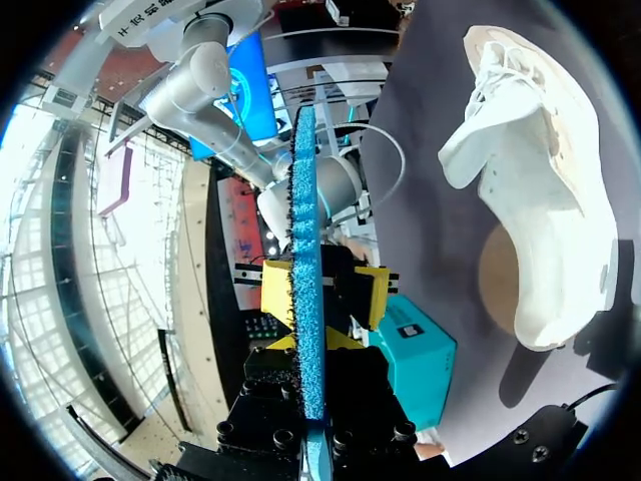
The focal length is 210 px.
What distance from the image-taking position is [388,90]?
43.4 cm

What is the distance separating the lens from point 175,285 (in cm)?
479.6

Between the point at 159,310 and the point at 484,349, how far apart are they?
20.149 ft

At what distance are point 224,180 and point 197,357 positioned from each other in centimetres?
540.4

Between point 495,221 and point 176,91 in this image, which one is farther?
point 176,91

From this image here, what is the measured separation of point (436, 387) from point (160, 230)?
19.838 feet

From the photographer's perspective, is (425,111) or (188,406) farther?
(188,406)

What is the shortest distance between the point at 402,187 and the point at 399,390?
51.1 centimetres

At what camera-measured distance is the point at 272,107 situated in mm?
1169

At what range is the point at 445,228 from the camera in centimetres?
36.0

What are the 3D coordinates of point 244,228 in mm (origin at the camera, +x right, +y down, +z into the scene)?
(-2302, -518, 6368)

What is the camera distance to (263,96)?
1.116m

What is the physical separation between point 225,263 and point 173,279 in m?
1.925

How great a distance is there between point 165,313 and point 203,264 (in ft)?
5.881

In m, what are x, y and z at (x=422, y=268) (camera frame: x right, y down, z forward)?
(0.268, 0.058, 0.499)

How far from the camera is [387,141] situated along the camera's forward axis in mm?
569

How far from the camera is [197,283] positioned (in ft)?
16.571

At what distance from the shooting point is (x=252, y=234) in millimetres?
6413

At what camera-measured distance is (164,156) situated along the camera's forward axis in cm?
411.4

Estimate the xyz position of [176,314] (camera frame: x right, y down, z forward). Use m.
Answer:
(-3.911, 1.897, 4.691)

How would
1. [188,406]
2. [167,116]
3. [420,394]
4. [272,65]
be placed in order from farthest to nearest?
[188,406] → [272,65] → [420,394] → [167,116]

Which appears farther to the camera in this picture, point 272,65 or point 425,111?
point 272,65

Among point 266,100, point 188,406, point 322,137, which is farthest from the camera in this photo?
point 188,406
